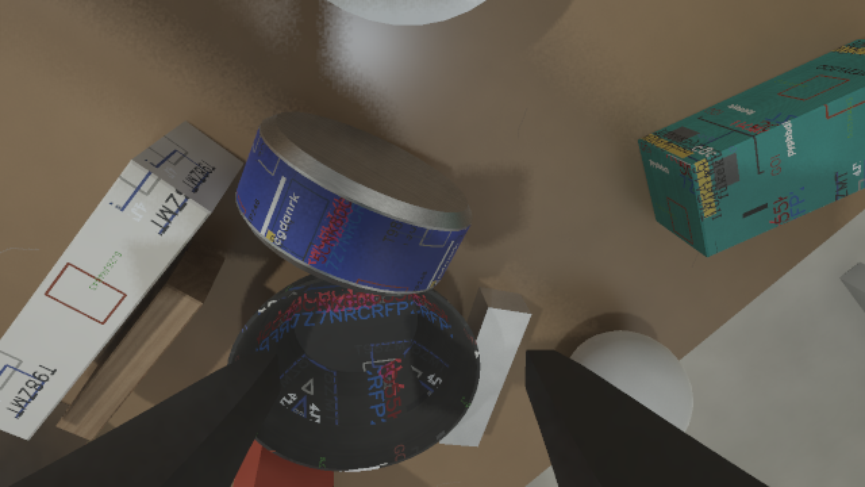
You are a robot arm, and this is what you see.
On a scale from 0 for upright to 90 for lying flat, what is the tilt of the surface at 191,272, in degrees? 0°
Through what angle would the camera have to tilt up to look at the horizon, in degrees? 63°
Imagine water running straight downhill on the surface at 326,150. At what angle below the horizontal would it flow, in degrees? 90°
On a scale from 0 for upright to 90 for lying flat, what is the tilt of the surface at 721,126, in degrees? 0°
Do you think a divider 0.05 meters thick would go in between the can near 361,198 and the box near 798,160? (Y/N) Y
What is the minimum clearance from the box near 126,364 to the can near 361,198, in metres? 0.05 meters
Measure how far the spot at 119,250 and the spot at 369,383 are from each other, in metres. 0.15 meters
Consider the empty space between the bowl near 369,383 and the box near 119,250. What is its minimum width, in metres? 0.04 meters
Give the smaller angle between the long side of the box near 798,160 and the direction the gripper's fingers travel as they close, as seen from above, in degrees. 22°
